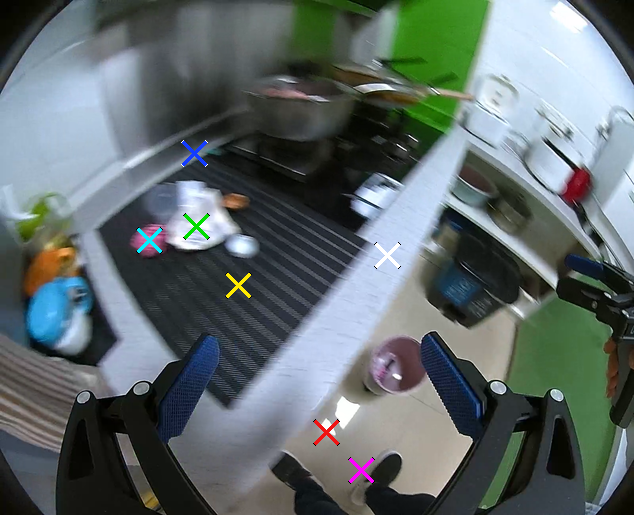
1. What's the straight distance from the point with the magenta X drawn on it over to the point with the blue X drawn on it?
48.4 inches.
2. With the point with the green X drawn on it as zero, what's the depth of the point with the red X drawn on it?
19.4 inches.
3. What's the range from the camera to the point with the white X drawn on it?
14.1 inches.
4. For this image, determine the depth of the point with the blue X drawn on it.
19.3 inches.
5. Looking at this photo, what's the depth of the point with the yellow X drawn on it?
11.9 inches.
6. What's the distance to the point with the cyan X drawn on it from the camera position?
11.8 inches.
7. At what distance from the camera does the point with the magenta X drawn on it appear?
28.7 inches.
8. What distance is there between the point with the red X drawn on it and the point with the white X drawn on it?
32.9 inches.
